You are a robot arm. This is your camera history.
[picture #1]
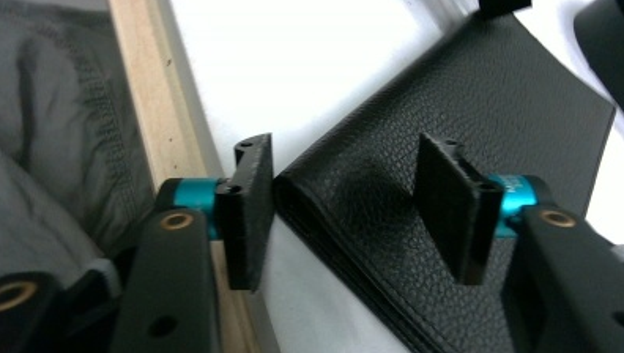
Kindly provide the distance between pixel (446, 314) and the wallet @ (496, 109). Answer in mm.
104
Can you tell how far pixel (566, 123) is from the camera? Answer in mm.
171
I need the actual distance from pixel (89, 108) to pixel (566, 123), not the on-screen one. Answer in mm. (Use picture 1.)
262
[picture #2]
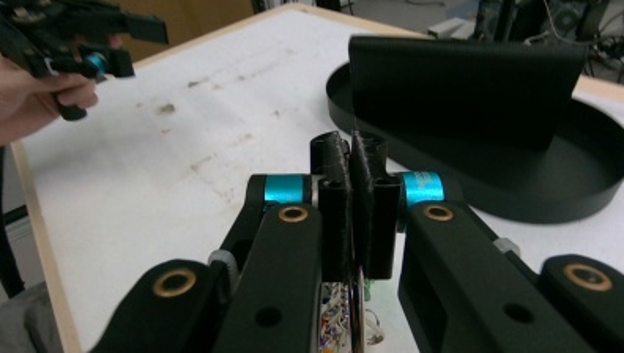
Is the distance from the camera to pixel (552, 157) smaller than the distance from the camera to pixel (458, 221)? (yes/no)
no
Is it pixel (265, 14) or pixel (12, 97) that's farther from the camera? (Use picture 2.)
pixel (265, 14)
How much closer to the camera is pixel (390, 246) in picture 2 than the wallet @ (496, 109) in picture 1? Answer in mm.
68
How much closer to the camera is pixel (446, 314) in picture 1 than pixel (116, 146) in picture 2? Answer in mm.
313
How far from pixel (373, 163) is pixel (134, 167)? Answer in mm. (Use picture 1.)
159
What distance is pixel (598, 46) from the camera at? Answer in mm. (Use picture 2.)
1560
